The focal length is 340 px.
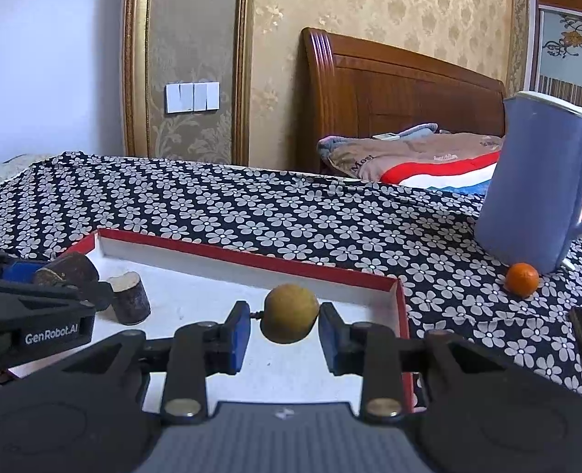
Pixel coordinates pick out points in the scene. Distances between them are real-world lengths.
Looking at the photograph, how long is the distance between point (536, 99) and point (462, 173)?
89.6cm

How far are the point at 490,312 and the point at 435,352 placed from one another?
0.299 m

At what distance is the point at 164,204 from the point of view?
0.495 meters

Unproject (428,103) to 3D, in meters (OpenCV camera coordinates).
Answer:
(0.683, -0.651, 1.514)

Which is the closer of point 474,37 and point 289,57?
point 289,57

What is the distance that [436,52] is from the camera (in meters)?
1.567

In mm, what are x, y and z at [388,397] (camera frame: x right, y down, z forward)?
(20, 32, 62)

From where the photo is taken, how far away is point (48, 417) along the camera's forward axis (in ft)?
0.145

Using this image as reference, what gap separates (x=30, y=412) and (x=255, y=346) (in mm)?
229

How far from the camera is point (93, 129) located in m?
0.927

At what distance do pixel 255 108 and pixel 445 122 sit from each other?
1071mm

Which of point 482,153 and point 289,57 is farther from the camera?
point 482,153

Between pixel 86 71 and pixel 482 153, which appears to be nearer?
pixel 86 71

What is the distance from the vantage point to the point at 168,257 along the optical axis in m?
0.333

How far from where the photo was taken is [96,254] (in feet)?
1.102

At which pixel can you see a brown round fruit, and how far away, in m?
(290, 313), 0.138 m

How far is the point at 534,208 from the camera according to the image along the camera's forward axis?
0.370 meters

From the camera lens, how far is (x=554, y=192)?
348mm
